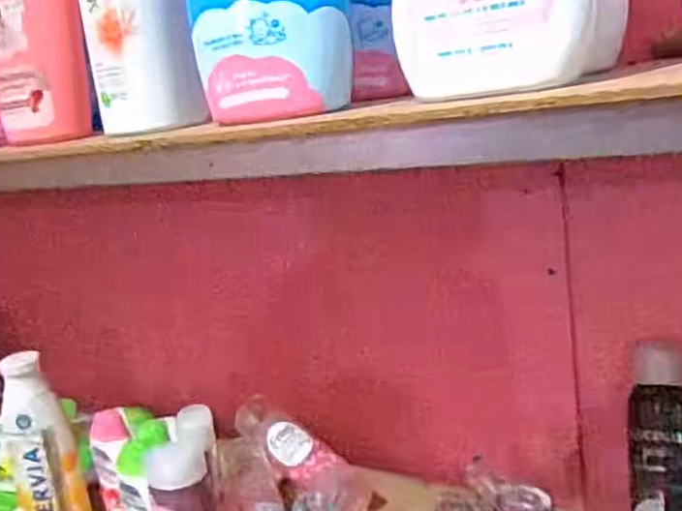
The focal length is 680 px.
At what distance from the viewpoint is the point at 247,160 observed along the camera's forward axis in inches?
14.80

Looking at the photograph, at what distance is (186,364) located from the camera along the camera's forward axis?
798mm

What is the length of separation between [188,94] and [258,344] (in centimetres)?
38.0

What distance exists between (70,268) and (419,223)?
1.430 feet

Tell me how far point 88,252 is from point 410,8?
57.7 cm

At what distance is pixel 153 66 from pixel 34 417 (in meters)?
0.330

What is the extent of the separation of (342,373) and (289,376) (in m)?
0.066

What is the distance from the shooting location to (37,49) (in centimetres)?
45.6

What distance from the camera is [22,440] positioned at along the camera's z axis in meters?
0.562

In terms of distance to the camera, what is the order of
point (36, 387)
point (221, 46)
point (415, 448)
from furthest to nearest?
point (415, 448) → point (36, 387) → point (221, 46)

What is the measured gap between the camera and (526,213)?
55.2 cm

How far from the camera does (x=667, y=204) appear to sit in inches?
21.98

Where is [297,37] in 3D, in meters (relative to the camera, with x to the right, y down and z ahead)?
(-0.023, -0.115, 0.352)

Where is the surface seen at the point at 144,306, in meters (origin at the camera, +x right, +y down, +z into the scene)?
(-0.235, 0.061, 0.798)

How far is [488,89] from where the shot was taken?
12.59 inches

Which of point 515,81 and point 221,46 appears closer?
point 515,81

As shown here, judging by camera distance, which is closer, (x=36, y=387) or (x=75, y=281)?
(x=36, y=387)

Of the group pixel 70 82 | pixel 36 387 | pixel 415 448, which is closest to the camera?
pixel 70 82

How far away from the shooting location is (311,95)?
0.361 meters

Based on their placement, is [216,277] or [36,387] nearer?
[36,387]

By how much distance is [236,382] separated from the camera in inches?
30.31

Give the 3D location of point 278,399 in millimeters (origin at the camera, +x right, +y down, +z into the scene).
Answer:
(-70, 156, 750)

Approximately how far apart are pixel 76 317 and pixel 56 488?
0.877 ft
